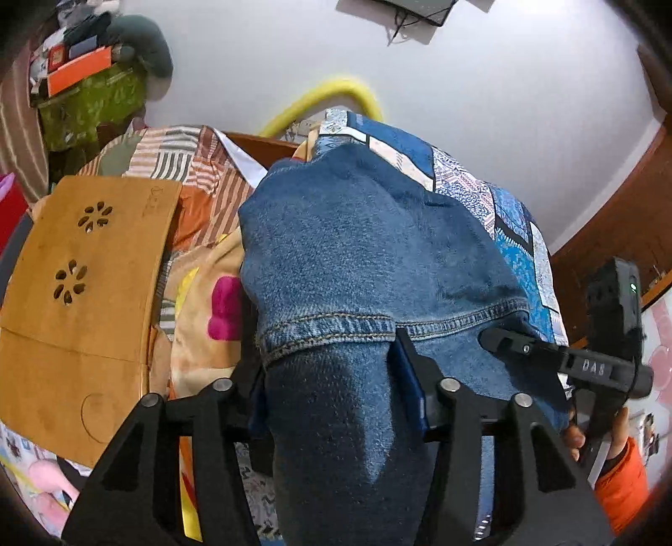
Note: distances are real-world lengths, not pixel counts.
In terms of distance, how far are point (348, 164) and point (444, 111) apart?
1.175 meters

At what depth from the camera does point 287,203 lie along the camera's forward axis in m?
0.133

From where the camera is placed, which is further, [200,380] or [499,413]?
[200,380]

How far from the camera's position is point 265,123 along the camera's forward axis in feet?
3.452

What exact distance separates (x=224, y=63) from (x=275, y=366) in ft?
4.059

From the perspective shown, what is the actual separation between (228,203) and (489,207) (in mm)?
580

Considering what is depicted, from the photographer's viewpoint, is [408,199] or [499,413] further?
[408,199]

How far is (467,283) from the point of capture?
0.164 meters

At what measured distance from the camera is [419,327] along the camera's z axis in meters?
0.120

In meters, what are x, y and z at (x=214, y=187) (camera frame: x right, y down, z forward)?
(-0.283, -0.198, 0.534)

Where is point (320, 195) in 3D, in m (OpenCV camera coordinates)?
(-0.009, -0.042, 0.140)

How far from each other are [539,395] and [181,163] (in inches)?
28.57

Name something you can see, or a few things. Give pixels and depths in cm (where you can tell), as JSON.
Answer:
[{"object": "curved yellow tube", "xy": [336, 90], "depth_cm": 90.8}, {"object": "flat tan wooden board", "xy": [79, 294]}, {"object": "blue denim jeans", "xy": [370, 252], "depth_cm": 12.1}]

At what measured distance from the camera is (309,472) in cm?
6.6

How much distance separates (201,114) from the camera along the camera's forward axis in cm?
95.5

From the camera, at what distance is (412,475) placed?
6.9 centimetres

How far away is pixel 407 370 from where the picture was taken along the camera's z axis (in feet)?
0.277

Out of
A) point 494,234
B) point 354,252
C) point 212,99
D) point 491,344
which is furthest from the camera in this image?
point 212,99
